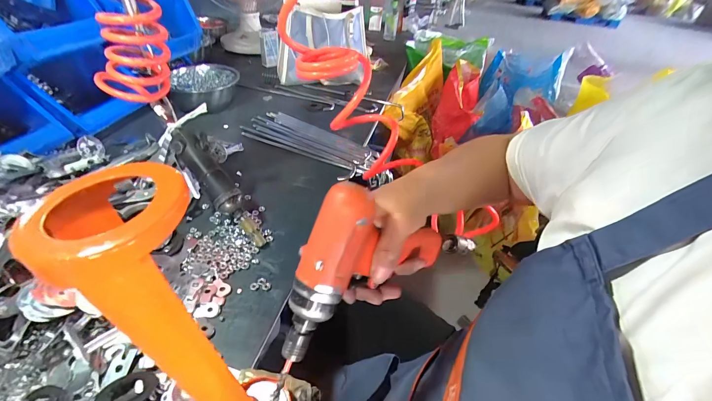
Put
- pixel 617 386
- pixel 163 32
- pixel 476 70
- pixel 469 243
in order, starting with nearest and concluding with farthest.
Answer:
pixel 617 386 → pixel 469 243 → pixel 163 32 → pixel 476 70

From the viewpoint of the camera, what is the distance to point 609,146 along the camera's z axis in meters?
0.228

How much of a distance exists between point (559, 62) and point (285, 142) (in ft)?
3.650

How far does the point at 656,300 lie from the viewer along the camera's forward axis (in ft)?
0.573

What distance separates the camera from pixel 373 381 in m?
0.442

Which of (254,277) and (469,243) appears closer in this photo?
(469,243)

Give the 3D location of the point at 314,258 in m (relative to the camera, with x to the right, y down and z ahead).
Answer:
(-0.031, 0.043, 0.234)

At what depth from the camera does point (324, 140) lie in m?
0.700

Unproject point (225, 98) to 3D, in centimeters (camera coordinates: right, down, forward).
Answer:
(-33.7, -26.2, 80.6)

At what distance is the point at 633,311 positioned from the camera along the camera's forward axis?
7.19 inches

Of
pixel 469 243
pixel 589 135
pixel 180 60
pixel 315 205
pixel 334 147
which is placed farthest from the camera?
pixel 180 60

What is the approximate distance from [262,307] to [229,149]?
0.370m

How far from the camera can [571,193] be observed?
25.6cm

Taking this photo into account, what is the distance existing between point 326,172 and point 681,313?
0.533 metres

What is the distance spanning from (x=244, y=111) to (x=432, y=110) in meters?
0.719

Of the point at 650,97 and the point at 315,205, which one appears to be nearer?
the point at 650,97

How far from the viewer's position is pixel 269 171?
0.620 meters

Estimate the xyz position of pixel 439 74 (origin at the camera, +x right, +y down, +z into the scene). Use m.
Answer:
(0.297, -0.448, 1.117)

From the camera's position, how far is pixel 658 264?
0.180 metres

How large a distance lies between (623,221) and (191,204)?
0.536 meters

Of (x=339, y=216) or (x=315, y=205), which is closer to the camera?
(x=339, y=216)

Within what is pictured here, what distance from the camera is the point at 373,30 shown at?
1.517m

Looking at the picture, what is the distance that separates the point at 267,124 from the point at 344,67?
472 millimetres
